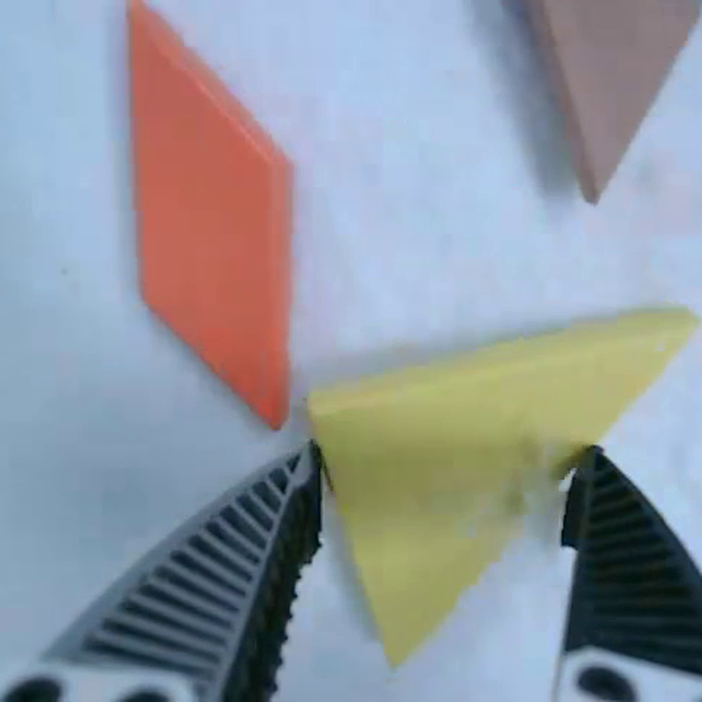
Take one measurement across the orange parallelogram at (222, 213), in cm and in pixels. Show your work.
Real size ≈ 2.8 cm
Edge pixels: (136, 217), (293, 211)
Apparent size = √((293 - 136)² + (217 - 211)²) = 157 px
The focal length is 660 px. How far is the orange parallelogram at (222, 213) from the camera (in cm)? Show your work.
Depth = focal length × real size / apparent size = 660 × 2.8 / 157 = 11.8 cm
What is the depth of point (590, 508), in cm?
10.5
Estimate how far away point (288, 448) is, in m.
0.138
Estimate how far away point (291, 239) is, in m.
0.122
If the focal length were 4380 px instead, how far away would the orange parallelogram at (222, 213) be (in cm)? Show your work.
Depth = focal length × real size / apparent size = 4380 × 2.8 / 157 = 78.1 cm
